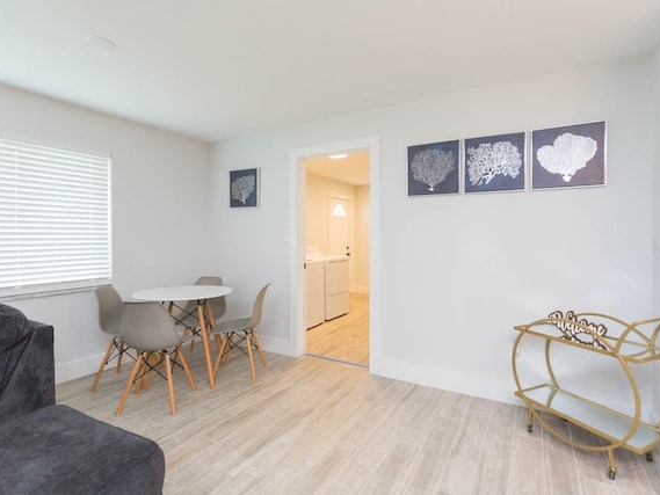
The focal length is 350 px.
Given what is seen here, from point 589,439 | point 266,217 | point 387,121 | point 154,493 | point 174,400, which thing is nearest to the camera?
point 154,493

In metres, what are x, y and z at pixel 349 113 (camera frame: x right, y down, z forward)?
(0.18, -1.22, 3.19)

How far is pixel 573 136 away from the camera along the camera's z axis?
232cm

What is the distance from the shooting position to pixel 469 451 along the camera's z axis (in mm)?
2016

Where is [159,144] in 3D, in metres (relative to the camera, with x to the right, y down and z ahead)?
(-1.78, -1.08, 3.69)

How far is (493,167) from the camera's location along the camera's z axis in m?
2.59

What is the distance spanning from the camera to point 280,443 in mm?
2098

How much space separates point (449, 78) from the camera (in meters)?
2.48

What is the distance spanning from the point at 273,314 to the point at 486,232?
2.25 meters

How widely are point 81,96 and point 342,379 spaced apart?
3.14 meters

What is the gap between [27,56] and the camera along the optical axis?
2.16 meters

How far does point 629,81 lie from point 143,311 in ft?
11.4

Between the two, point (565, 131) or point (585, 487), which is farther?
point (565, 131)

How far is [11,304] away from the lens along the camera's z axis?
2.68m

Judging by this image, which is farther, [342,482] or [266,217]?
[266,217]

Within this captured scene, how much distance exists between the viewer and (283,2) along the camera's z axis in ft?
5.53

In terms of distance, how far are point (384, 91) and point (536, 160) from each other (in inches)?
47.4

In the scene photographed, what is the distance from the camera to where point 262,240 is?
3.81 m

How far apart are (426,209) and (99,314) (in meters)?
2.90

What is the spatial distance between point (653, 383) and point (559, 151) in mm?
1548

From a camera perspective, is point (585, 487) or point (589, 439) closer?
point (585, 487)

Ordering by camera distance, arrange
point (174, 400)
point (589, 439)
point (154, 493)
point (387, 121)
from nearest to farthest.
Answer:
point (154, 493)
point (589, 439)
point (174, 400)
point (387, 121)

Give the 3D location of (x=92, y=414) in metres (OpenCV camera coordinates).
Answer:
(-1.65, 1.16, 2.45)
